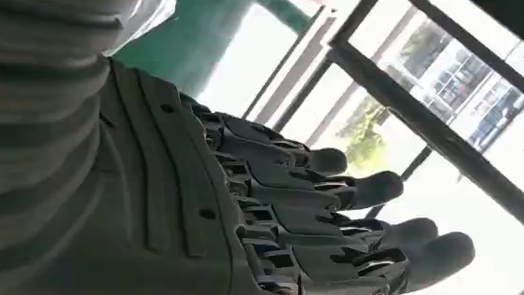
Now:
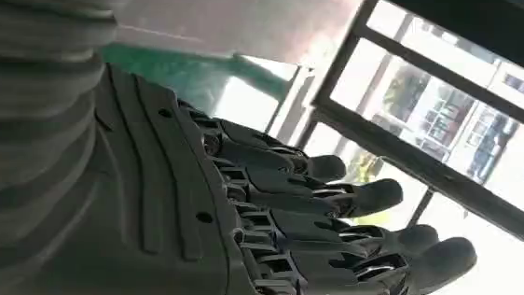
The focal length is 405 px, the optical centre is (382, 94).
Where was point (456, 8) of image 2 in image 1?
out of view
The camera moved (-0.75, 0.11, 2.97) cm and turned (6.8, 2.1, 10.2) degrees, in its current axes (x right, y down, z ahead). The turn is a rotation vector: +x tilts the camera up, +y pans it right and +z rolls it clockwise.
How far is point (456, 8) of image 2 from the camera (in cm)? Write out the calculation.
In image 1: out of view, so can't triangulate
Estimated depth ~ 40.5 cm
